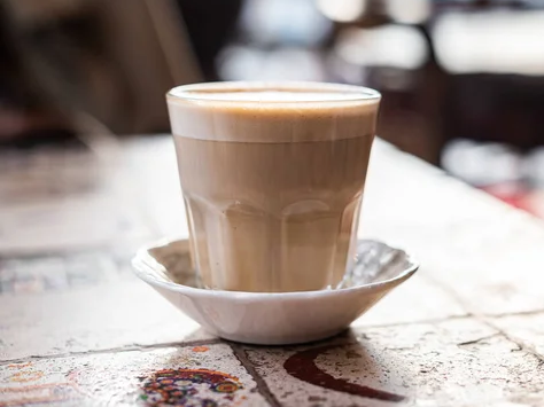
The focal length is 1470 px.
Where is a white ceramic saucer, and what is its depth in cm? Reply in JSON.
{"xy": [274, 305], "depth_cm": 56.9}
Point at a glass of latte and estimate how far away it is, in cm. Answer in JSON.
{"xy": [271, 179], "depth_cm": 58.8}
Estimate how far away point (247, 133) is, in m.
0.58
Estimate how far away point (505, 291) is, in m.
0.68
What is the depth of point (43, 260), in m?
0.75
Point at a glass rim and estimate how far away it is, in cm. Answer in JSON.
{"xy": [272, 87], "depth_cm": 65.0}
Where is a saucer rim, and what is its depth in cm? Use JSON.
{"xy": [263, 295], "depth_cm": 56.9}
